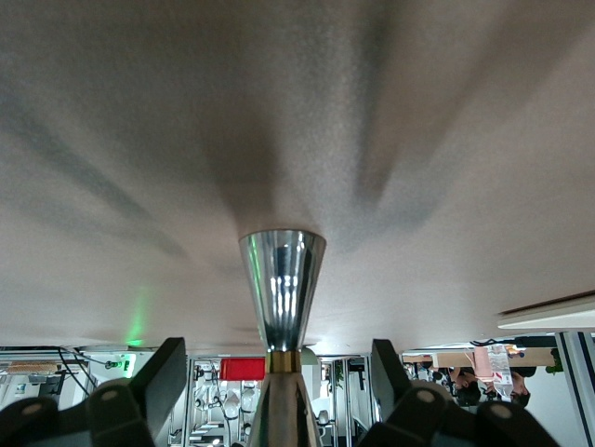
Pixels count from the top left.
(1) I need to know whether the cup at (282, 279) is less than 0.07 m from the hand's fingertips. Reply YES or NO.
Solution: YES
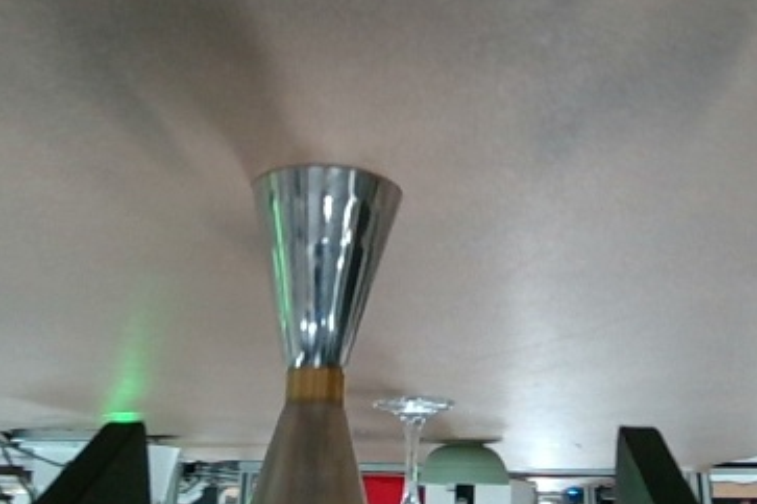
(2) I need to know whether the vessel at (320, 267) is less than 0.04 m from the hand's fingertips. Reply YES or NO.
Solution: NO
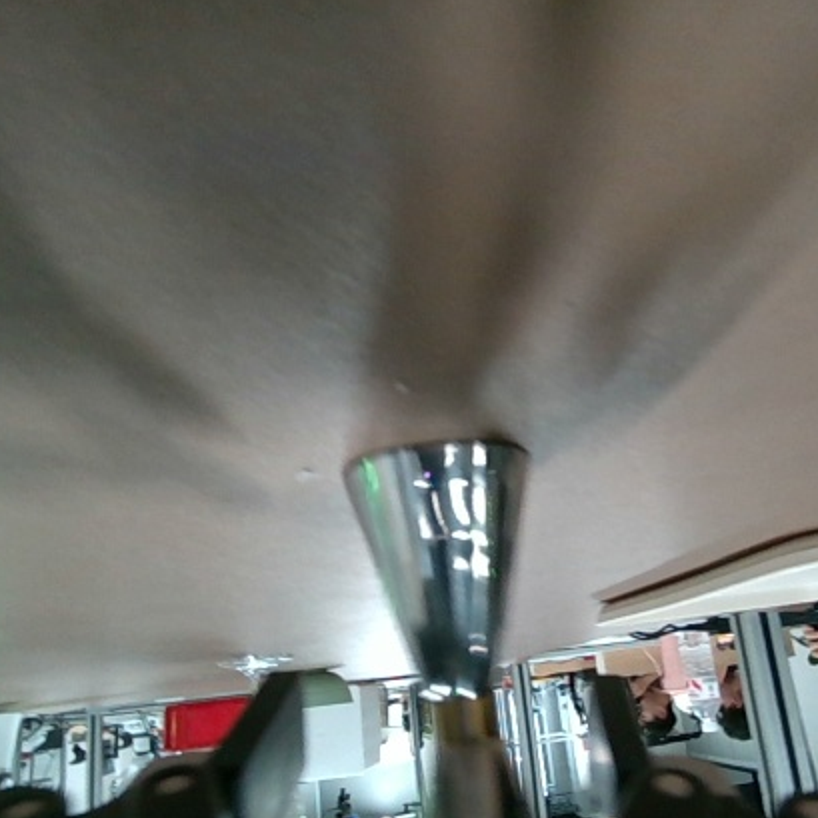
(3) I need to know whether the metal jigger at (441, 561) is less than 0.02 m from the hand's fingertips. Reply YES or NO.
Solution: NO
